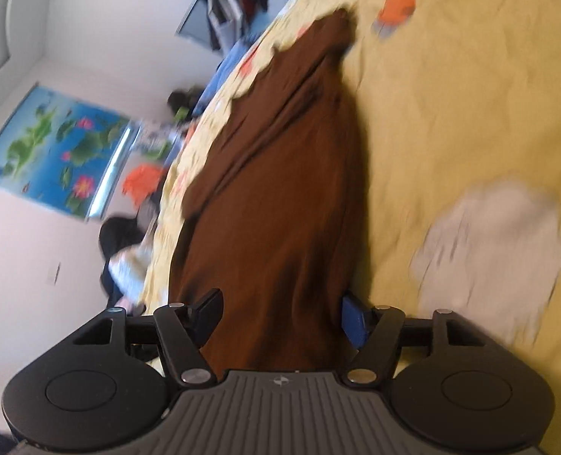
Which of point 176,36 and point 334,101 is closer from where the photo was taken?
point 334,101

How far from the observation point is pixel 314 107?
0.232 metres

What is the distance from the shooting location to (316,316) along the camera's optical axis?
0.137 m

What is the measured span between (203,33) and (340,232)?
290.0cm

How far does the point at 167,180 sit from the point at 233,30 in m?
1.403

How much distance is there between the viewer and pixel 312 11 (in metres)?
0.356

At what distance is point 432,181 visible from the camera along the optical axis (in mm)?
121

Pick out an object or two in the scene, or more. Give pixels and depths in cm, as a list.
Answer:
- map poster (56,153): 200.1 cm
- bedspread (454,108): 11.6 cm

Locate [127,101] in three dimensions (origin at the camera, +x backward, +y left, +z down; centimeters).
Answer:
(-261.8, 172.5, -142.6)

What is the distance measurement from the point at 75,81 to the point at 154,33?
1.130 m

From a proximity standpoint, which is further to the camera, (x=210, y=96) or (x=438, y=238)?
(x=210, y=96)

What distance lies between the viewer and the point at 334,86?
8.38 inches

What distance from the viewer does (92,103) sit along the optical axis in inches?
92.90

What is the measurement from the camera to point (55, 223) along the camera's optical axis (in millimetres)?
1857

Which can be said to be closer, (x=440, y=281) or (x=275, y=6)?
(x=440, y=281)

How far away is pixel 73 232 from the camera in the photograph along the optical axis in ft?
6.399

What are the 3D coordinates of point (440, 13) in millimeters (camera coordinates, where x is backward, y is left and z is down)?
(-131, -112, -152)

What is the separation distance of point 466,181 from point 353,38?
20.5cm
